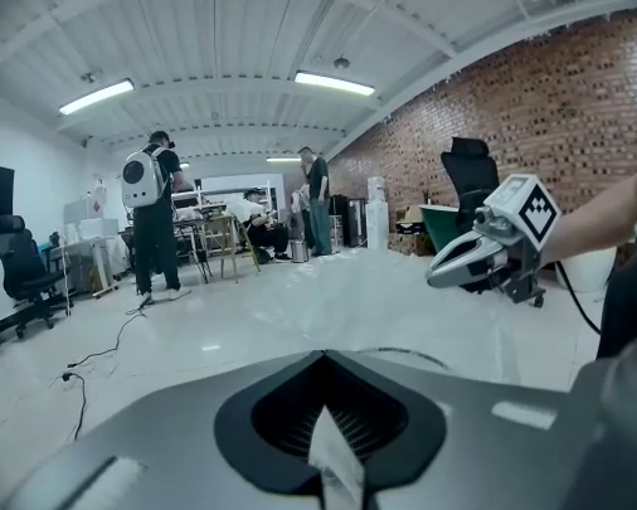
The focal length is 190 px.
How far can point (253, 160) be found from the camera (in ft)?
16.328

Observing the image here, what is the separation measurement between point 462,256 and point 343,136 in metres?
5.084

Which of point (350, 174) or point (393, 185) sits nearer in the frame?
point (393, 185)

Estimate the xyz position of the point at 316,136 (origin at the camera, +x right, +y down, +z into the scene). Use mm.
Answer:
(-64, -2857, 4169)

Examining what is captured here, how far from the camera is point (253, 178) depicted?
522.2cm

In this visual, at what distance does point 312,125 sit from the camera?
386.0 centimetres

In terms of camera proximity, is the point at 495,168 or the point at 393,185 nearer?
the point at 495,168

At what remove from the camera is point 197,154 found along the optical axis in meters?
4.251

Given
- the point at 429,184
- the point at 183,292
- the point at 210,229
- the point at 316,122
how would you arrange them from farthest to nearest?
the point at 210,229 > the point at 316,122 > the point at 429,184 > the point at 183,292

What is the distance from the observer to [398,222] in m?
2.605

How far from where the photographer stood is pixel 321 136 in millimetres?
4204

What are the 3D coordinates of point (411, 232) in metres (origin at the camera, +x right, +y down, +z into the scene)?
(1.261, -0.318, 2.416)

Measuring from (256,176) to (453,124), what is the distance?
4938mm

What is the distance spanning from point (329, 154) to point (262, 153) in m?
1.891

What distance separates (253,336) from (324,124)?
4.525m

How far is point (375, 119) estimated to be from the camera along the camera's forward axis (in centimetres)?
311.1

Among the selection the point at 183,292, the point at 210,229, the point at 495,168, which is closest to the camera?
the point at 495,168

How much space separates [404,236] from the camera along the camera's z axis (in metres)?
2.504

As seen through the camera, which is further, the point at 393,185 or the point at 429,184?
the point at 393,185

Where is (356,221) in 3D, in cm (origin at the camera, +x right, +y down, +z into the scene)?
(78.1, -70.2, 379.9)

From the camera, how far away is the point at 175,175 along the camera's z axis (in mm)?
1330

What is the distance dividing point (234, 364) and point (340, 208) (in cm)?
403.6

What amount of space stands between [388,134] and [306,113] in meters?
1.708
